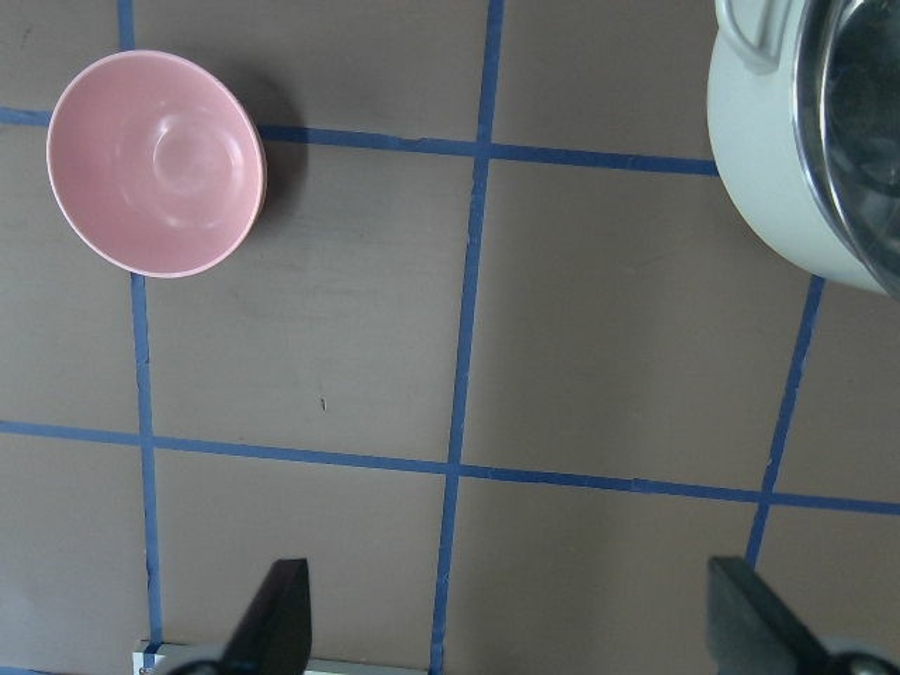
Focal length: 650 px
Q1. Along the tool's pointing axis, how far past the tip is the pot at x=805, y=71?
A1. 15.7cm

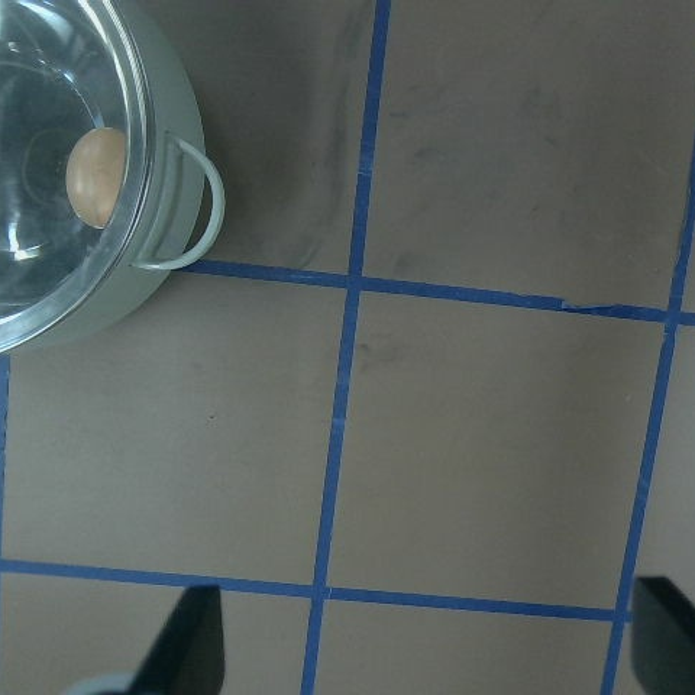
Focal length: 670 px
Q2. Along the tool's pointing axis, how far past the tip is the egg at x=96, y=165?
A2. 24.7cm

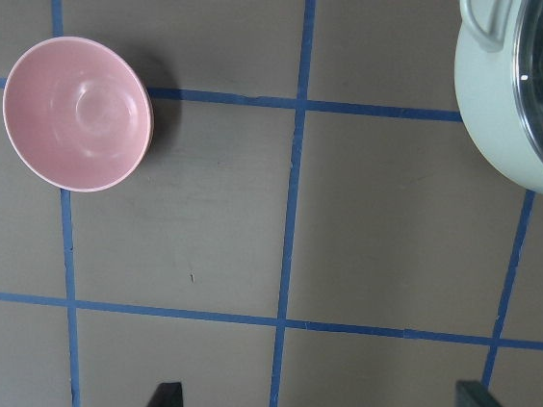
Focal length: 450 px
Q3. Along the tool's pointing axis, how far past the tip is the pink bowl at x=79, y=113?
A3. 29.2cm

